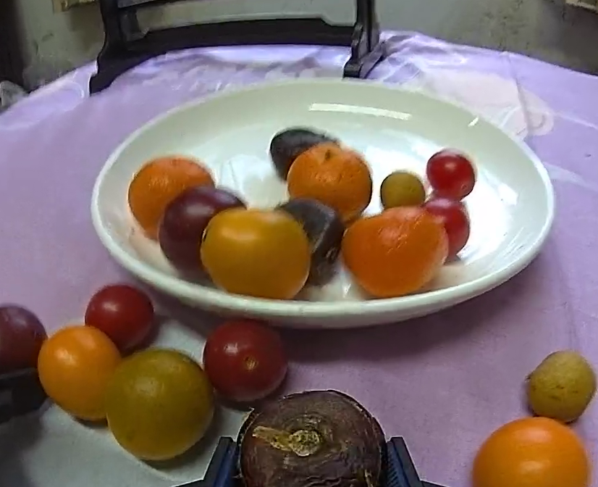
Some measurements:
[INFO] less depth (the surface at column 245, row 13 vs the surface at column 367, row 27): surface at column 367, row 27
[INFO] nearest pick (the surface at column 274, row 283, the surface at column 296, row 50): surface at column 274, row 283
[INFO] real distance the surface at column 245, row 13 to the surface at column 368, row 330 (centimetres): 116.5
[INFO] Euclidean distance the surface at column 296, row 50 to the surface at column 156, row 226 (centimetres): 41.3
[INFO] distance from camera to the surface at column 368, row 330 (centimetres): 18.4
[INFO] viewer distance to the surface at column 266, row 303 (centimetres): 15.1
